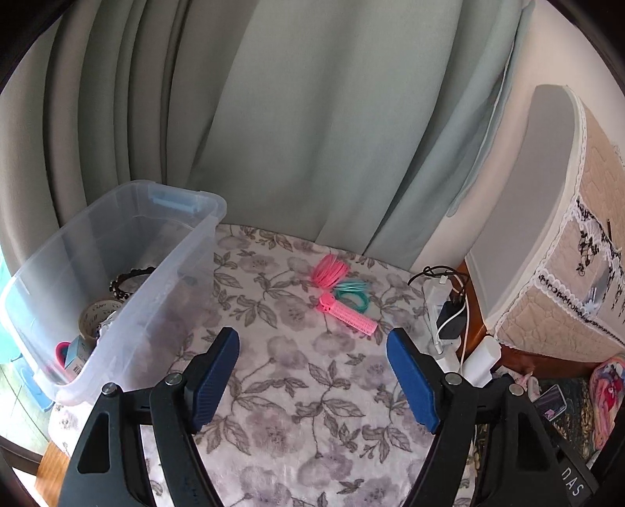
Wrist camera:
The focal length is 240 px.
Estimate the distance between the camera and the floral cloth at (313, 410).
Around 25.3 cm.
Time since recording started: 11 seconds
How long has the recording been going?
It has been going for 11 seconds.
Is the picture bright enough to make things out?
Yes, it's evenly lit and clear enough to see most things, though the corners are dark.
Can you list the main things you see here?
Plastic bin, curtain, floral cloth, pink and teal items, power strip, cables, gripper jaws
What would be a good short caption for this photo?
Gripper over a flower-patterned tabletop
